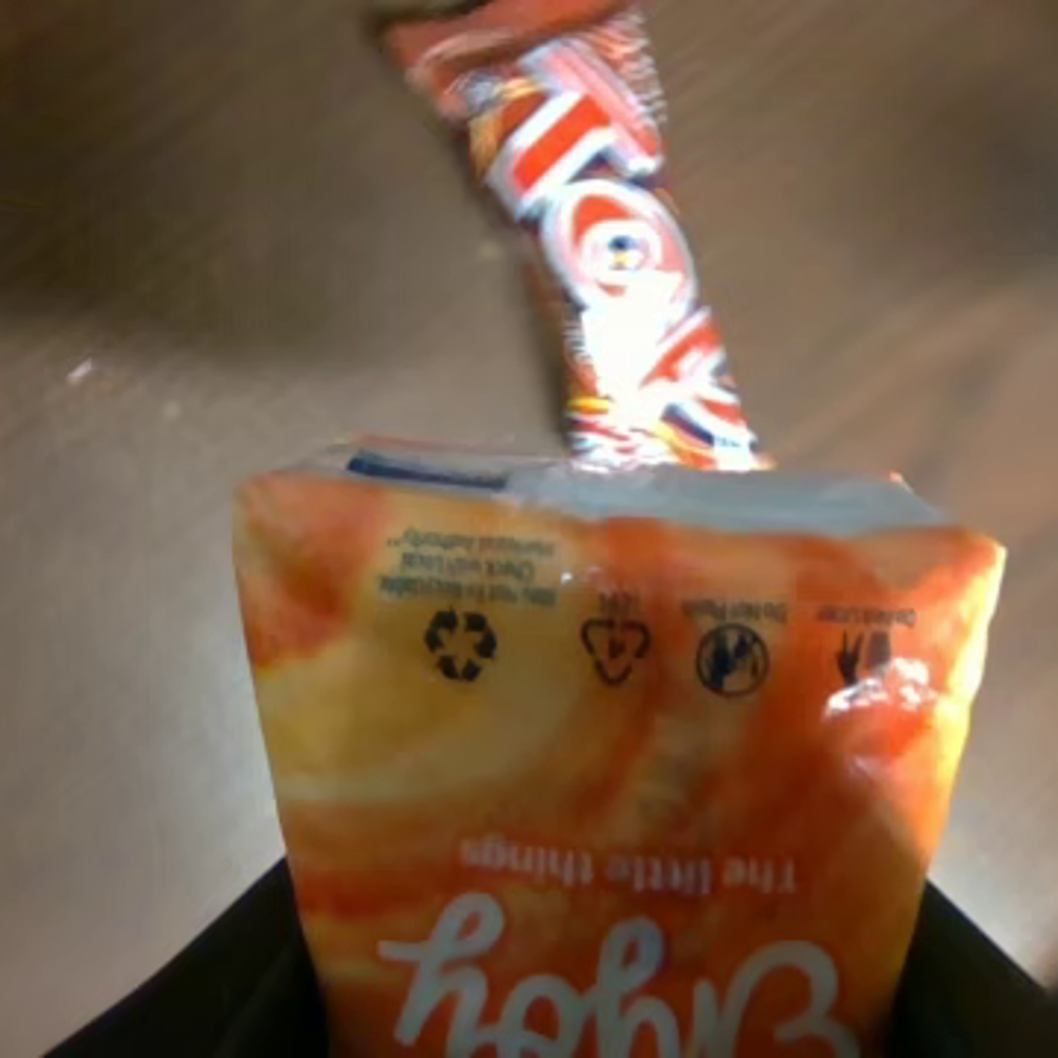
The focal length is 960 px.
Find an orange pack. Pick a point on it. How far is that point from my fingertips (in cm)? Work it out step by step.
Where the fingertips would meet: pixel (605, 868), depth ≈ 9.5 cm
Orange pack: pixel (618, 677), depth ≈ 6.1 cm
Forward = object depth - fingertip depth = 6.1 - 9.5 = -3.4 cm
Right of the fingertips ≈ 0.1 cm
Down from the fingertips ≈ -2.4 cm
Straight-line distance = √(forward² + right² + down²) = √((-3.4)² + 0.1² + (-2.4)²) = 4.2 cm
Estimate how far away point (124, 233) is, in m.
0.187
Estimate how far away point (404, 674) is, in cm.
6.1
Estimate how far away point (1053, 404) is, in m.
0.276
